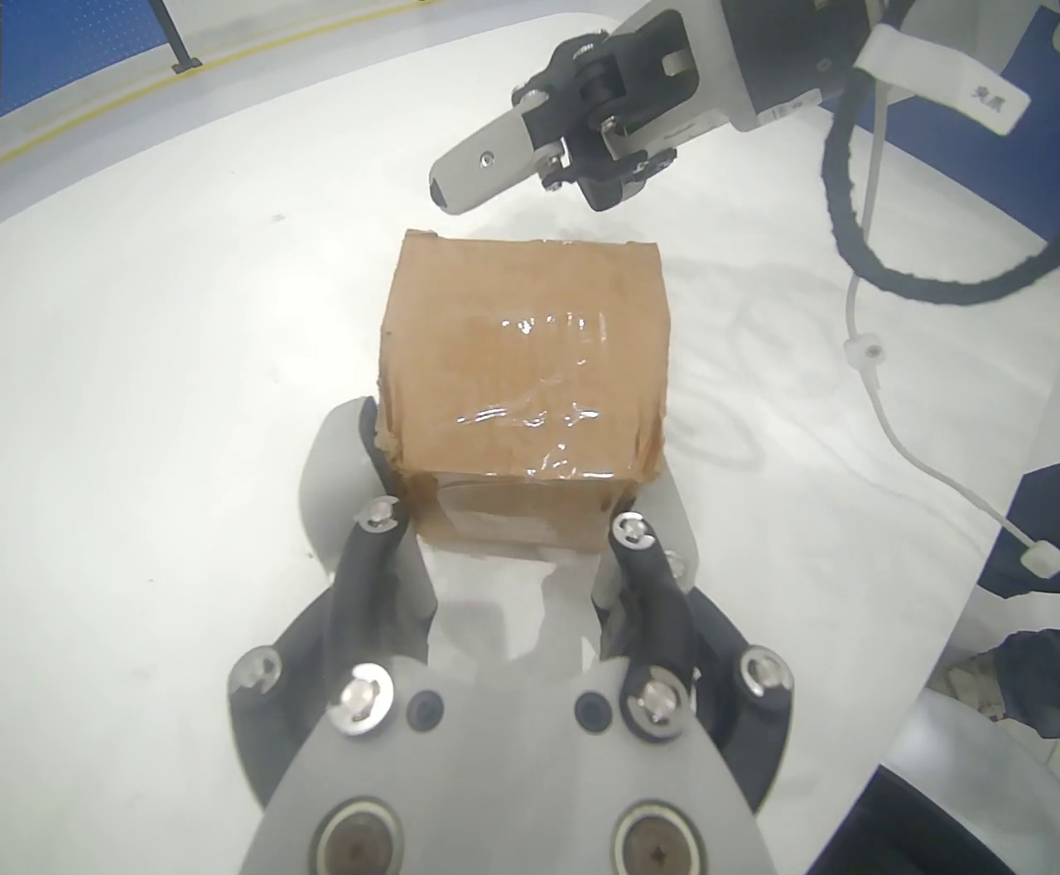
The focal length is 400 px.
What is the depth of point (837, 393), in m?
0.198
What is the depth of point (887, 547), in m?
0.163
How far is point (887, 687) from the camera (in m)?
0.138
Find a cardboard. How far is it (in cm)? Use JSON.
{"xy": [524, 360], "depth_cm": 10.1}
